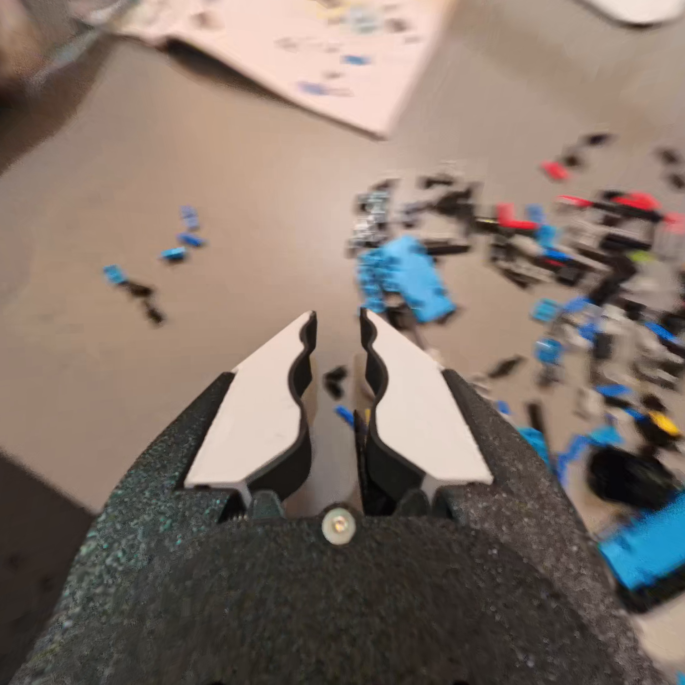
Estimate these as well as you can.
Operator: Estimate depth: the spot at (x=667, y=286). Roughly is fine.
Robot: 19 cm
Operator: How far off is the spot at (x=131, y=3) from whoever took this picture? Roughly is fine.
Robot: 21 cm
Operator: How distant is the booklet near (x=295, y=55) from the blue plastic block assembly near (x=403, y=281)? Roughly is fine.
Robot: 18 cm
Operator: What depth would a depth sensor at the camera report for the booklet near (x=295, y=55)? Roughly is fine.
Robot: 20 cm
